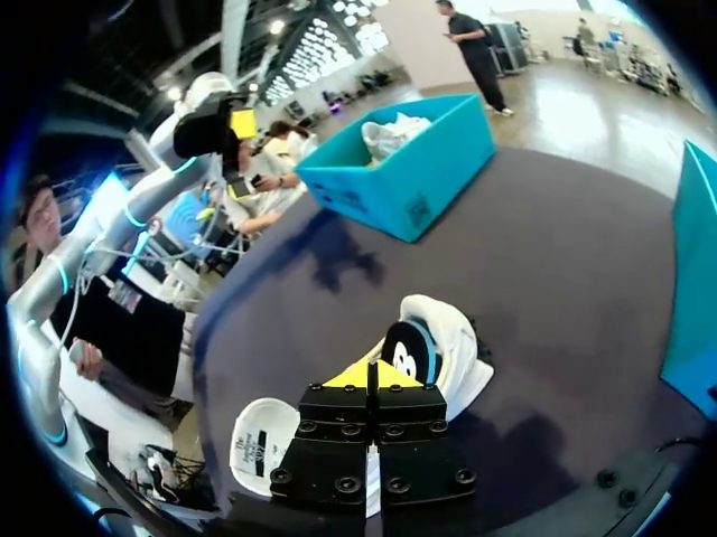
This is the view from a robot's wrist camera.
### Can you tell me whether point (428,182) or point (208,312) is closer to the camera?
Point (428,182).

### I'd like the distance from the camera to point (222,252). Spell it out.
Two hundred thirty-four centimetres.

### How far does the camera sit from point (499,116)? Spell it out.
Two hundred seven centimetres.

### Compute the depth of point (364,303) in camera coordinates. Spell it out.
Thirty-five centimetres.

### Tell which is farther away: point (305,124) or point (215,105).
Point (305,124).

